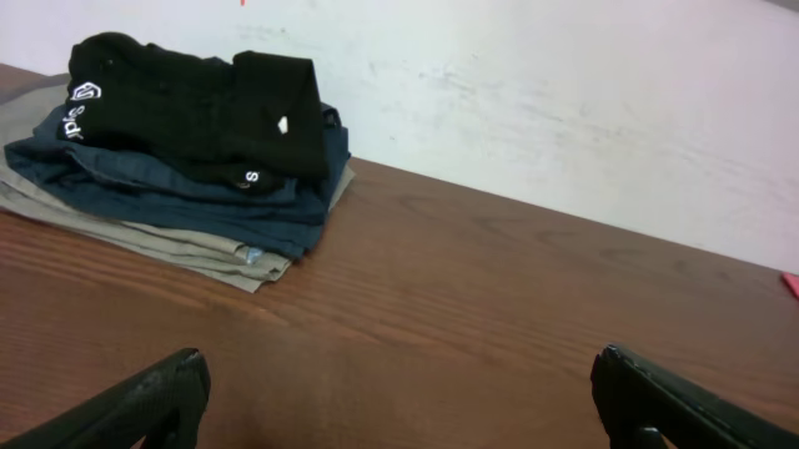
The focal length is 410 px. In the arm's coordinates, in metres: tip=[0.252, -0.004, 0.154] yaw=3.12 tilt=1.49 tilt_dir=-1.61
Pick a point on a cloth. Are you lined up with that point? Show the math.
Cloth: pixel (184, 107)
Going straight down, the gripper lands: below the image
Error right in the image ~ -0.184 m
Error up in the image ~ 0.300 m
Image right, in the arm's axes = (cos(yaw), sin(yaw)) = (cos(3.12), sin(3.12)) = (-1.000, 0.022)
Image up, in the arm's axes = (-sin(yaw), cos(yaw)) = (-0.022, -1.000)
Move = error right * image right + error up * image up = -0.184 * (-1.000, 0.022) + 0.300 * (-0.022, -1.000) = (0.177, -0.304) m
New position = tip + move = (0.252, -0.004) + (0.177, -0.304) = (0.429, -0.308) m
Length of the move = sqrt(0.177**2 + (-0.304)**2) = 0.352 m
Lined up (within 0.02 m)? 0.352 >= 0.02, so no
